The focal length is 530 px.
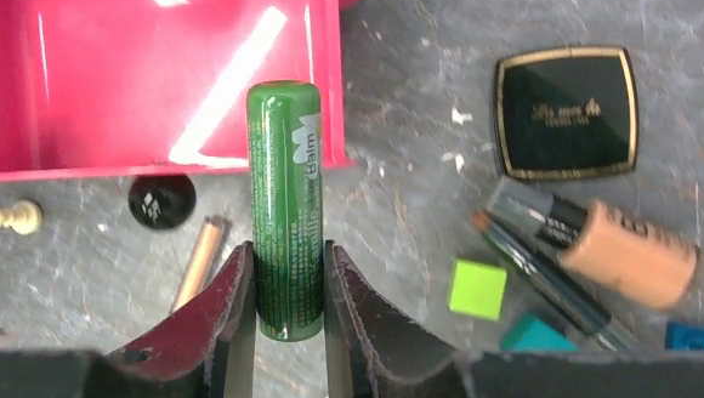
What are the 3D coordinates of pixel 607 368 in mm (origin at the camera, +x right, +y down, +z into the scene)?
(17, 11, 36)

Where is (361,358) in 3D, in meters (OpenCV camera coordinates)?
(0.001, 0.022, 0.074)

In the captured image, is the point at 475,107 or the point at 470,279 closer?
the point at 470,279

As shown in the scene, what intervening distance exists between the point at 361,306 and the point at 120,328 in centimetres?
27.0

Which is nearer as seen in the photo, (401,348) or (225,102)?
(401,348)

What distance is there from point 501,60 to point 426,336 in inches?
8.86

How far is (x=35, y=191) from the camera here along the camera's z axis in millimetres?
326

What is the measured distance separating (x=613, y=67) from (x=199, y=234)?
0.237 meters

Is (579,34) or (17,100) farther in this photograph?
(579,34)

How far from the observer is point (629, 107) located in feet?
0.880

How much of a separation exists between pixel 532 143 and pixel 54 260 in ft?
0.971

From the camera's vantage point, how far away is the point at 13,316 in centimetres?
32.6

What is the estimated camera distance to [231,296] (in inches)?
3.94

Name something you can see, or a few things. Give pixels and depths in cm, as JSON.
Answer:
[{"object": "green balm tube", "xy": [285, 208], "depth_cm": 12.8}, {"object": "pink drawer", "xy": [89, 62], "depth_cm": 24.8}]

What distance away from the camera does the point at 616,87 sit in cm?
26.9

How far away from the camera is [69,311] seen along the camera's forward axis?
321 millimetres

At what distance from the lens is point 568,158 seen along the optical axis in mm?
271

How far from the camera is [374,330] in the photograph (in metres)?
0.087
